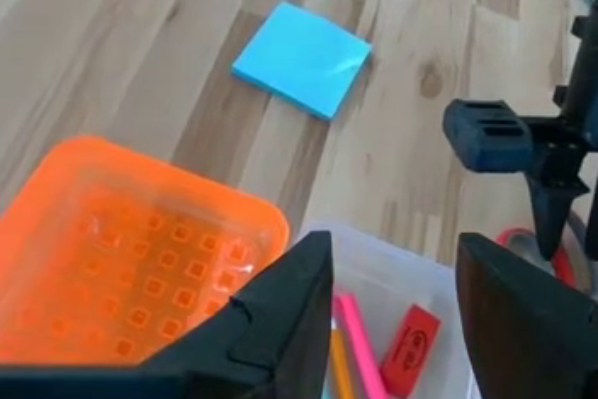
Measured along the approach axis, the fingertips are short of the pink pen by 0.170 m.
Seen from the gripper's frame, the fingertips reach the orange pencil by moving 0.014 m to the left, 0.163 m down and 0.139 m forward.
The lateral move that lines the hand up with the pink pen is 0.016 m to the left.
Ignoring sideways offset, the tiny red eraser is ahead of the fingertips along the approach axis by 0.158 m.
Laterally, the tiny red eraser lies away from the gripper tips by 0.020 m to the right.
